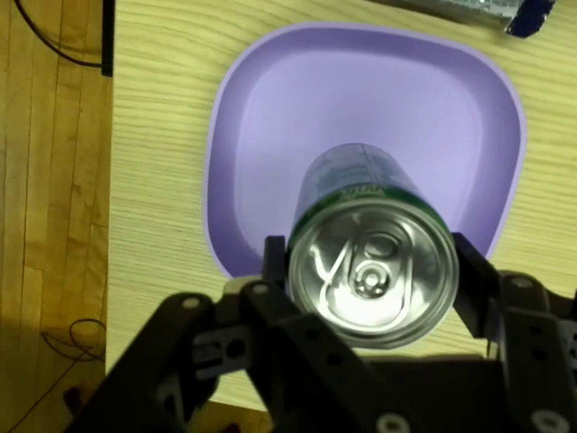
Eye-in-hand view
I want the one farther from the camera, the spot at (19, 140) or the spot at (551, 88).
The spot at (19, 140).

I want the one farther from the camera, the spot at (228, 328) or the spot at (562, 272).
The spot at (562, 272).

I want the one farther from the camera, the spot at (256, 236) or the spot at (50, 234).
The spot at (50, 234).

